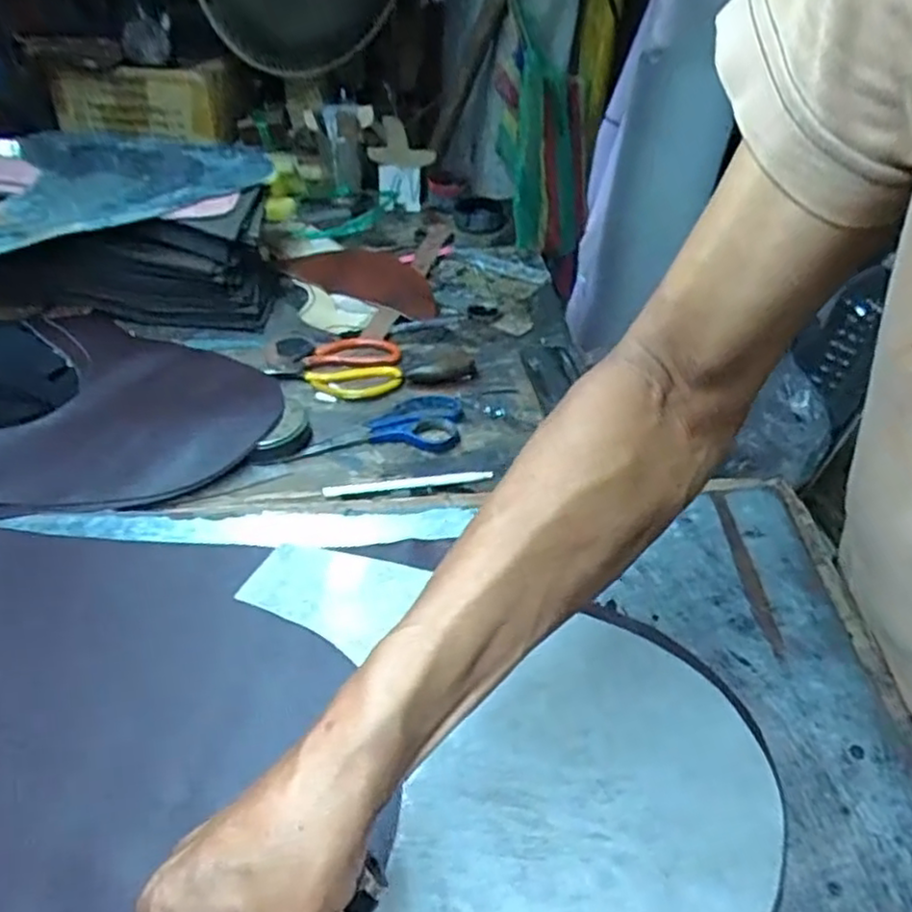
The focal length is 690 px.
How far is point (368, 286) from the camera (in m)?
0.903
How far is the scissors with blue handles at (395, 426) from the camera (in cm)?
62.8
